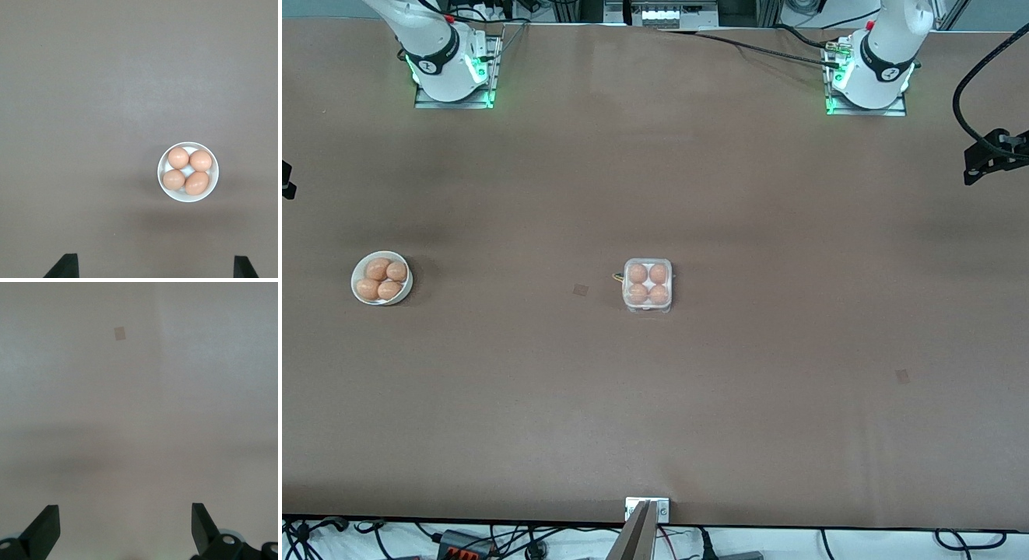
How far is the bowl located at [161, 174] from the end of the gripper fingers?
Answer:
~36.5 cm.
